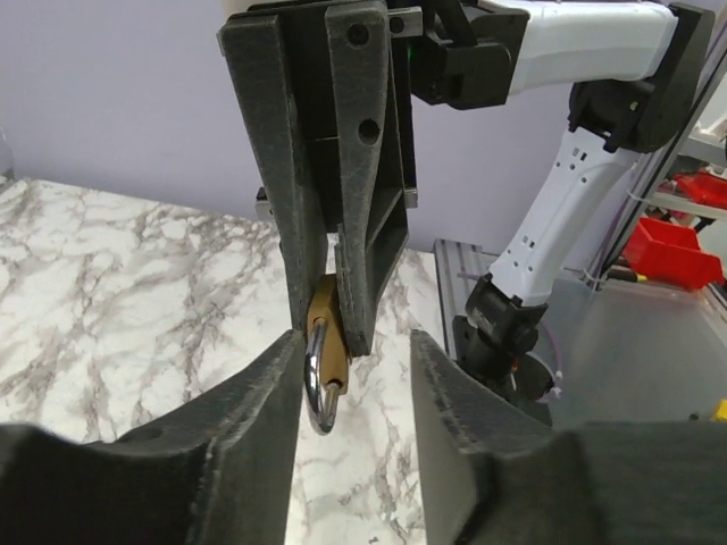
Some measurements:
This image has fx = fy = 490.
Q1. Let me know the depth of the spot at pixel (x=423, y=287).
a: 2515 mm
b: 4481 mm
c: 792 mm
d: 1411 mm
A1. c

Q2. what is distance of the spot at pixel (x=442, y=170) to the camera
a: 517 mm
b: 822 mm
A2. b

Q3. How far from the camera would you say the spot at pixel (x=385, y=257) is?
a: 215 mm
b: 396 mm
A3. a

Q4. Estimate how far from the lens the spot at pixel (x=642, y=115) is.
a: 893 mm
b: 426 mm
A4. b

